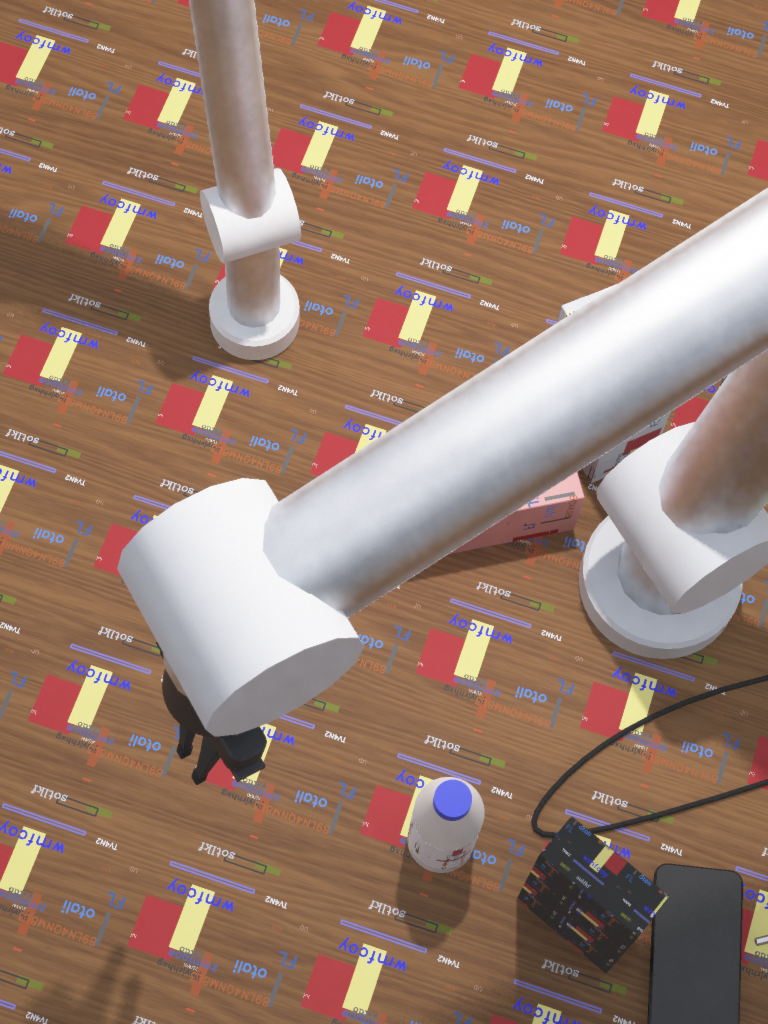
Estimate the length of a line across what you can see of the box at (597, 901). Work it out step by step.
Real span ≈ 9.4 cm
Edges: (540, 854), (638, 935)
Span in pixels = √((638 − 540)² + (935 − 854)²) = 127 px
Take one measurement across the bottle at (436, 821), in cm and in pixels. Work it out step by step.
Real span ≈ 5.5 cm
Edges: (412, 813), (477, 835)
Span in pixels = √((477 − 412)² + (835 − 813)²) = 69 px
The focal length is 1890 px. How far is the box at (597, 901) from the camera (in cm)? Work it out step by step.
Depth = focal length × real span / span in pixels = 1890 × 9.4 / 127 = 139.9 cm
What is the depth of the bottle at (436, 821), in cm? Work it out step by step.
Depth = focal length × real span / span in pixels = 1890 × 5.5 / 69 = 150.7 cm
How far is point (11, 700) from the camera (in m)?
1.63
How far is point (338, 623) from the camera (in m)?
1.12
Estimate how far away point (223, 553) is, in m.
1.12
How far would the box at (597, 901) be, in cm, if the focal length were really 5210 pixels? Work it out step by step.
Depth = focal length × real span / span in pixels = 5210 × 9.4 / 127 = 385.6 cm
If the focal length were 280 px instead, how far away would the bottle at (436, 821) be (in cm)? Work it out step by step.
Depth = focal length × real span / span in pixels = 280 × 5.5 / 69 = 22.3 cm
